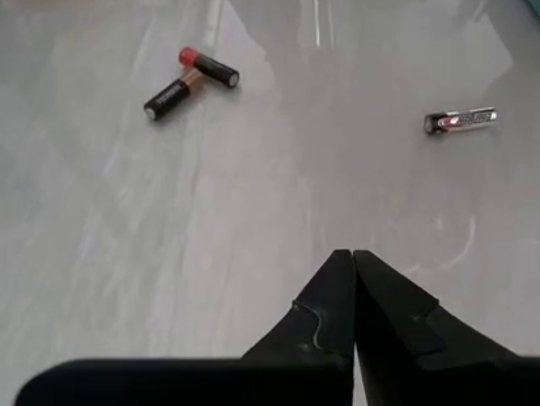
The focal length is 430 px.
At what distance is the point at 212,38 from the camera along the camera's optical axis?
1.167 ft

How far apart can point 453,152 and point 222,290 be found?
0.18 m

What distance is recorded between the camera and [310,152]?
0.28 m

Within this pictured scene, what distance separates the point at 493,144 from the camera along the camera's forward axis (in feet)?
0.92

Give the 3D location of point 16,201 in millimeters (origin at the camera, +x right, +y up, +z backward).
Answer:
(-153, 1, -271)

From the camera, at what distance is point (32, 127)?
12.03 inches

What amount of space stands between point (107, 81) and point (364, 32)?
0.694 feet

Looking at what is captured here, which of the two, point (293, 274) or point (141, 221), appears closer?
point (293, 274)

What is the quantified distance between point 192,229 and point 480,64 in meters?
0.26

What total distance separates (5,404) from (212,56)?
261 millimetres

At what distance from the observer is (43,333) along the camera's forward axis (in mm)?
224

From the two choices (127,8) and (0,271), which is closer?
(0,271)

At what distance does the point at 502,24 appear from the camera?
35.9 cm

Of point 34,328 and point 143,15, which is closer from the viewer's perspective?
point 34,328

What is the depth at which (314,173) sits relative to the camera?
27.4cm

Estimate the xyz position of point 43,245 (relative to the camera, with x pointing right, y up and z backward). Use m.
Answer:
(-0.128, -0.024, -0.253)

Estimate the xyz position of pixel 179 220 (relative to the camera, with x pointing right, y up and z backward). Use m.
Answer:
(-0.053, -0.010, -0.258)

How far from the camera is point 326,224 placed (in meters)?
0.25

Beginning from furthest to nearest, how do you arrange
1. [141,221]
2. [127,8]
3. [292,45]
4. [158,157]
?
[127,8], [292,45], [158,157], [141,221]

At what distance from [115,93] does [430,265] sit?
0.821ft

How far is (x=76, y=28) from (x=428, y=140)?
30.3 centimetres

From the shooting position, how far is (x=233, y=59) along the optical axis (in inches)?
13.38

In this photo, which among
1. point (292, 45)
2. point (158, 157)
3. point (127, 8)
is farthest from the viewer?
point (127, 8)
